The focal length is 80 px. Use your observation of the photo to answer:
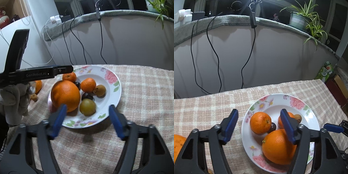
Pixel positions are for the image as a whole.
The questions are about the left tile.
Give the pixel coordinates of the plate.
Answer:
(118,85)

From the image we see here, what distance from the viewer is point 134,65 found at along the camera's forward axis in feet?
0.789

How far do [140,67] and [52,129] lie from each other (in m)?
0.281

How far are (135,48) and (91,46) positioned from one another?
0.796ft

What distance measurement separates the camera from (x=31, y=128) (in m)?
0.064

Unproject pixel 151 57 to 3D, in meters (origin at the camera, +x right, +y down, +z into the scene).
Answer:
(0.347, -0.155, 0.321)

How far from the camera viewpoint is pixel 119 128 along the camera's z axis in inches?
2.71

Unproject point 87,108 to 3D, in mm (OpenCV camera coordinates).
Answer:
(1, 41, 153)

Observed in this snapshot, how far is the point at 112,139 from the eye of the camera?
0.125 metres

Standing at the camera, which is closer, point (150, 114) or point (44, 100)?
point (150, 114)

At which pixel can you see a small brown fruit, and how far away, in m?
[34,97], 0.245 m

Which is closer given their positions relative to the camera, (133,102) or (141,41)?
(133,102)

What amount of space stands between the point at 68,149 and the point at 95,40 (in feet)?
1.526

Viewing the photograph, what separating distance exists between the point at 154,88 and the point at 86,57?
42.8cm

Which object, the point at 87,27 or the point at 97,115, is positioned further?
the point at 87,27

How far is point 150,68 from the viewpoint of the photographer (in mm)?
208

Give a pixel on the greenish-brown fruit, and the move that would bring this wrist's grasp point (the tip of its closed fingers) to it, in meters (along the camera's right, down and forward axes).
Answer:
(87, 107), offset (0.001, 0.006, 0.024)

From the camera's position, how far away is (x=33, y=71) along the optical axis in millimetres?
107

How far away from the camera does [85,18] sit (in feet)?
0.987

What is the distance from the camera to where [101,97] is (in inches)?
7.36
